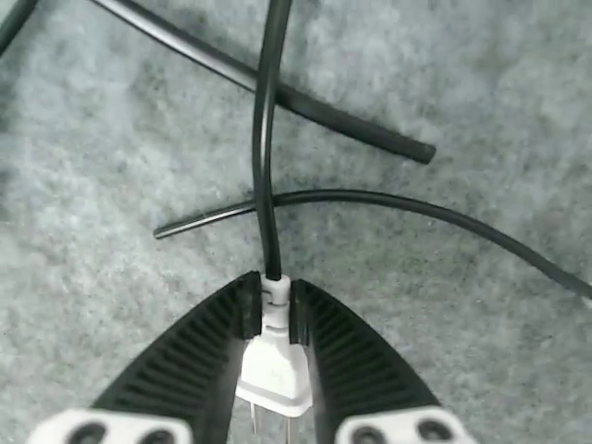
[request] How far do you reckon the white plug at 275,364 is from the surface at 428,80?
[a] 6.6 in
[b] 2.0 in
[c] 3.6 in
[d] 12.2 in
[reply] c
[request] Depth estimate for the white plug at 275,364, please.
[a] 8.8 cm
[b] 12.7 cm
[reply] b
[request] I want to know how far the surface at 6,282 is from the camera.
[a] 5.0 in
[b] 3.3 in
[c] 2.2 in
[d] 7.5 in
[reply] a
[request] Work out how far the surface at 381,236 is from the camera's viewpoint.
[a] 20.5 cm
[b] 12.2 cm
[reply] b
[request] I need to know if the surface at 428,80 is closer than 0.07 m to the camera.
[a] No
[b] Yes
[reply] a
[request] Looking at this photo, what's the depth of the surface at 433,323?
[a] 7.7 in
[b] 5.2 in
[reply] b
